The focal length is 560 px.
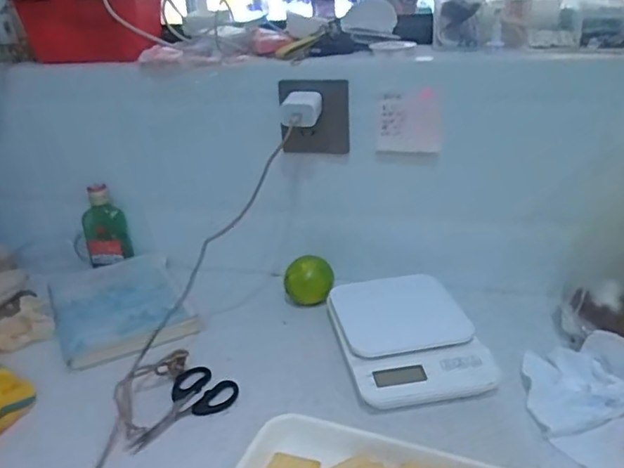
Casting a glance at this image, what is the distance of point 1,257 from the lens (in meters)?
0.781

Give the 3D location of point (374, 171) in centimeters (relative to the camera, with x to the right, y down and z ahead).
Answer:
(8.0, -8.0, 72.1)

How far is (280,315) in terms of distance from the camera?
2.308ft

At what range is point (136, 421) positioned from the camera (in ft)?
1.789

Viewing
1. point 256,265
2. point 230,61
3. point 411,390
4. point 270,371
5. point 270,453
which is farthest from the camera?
point 256,265

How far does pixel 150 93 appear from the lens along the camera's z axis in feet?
2.378

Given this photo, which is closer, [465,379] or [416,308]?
[465,379]

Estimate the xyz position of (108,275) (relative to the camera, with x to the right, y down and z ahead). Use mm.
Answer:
(-282, 57, 776)

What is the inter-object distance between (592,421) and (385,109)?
394mm

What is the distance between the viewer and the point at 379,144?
690 mm

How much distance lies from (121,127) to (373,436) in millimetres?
522

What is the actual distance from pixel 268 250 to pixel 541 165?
1.246ft

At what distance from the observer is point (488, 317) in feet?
2.451

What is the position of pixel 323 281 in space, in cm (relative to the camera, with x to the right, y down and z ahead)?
(1.5, 6.0, 71.4)

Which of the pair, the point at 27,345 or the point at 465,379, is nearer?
the point at 465,379

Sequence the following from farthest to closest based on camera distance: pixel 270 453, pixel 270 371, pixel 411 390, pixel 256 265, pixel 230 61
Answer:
pixel 256 265, pixel 230 61, pixel 270 371, pixel 411 390, pixel 270 453

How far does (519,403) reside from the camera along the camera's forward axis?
546 mm

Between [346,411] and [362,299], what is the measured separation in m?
0.155

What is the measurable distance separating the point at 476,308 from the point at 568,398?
230 millimetres

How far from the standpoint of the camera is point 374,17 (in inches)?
28.96

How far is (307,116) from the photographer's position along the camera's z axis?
2.099 feet

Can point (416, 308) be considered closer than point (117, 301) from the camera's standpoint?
Yes

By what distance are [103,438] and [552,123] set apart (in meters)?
0.600
